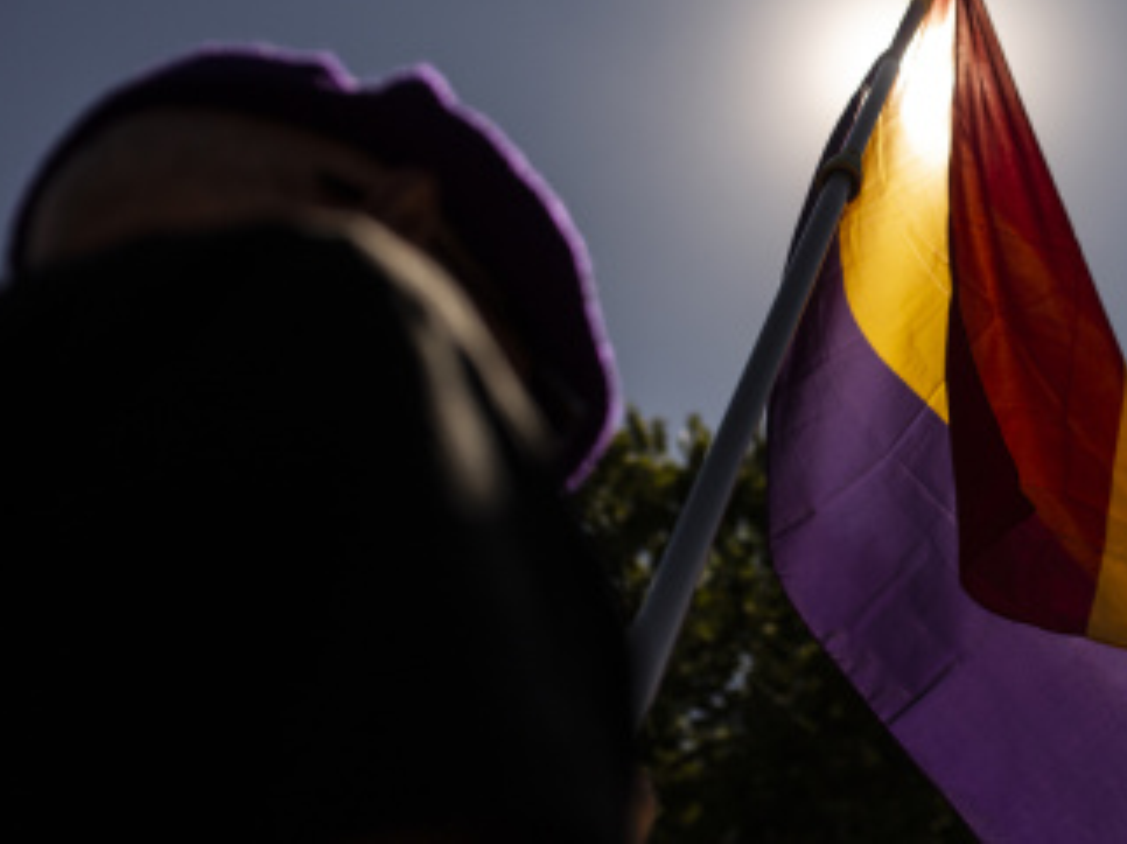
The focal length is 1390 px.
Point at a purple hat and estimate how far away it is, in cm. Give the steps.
Location: (470, 201)
Opposite edges: (176, 61), (610, 355)
Apparent size = √((610 − 176)² + (355 − 61)²) = 524 px
Actual size ≈ 23.0 cm
Depth = focal length × actual size / apparent size = 1390 × 23.0 / 524 = 61.0 cm
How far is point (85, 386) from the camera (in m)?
0.442
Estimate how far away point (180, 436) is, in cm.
42.8
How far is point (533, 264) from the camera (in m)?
0.613
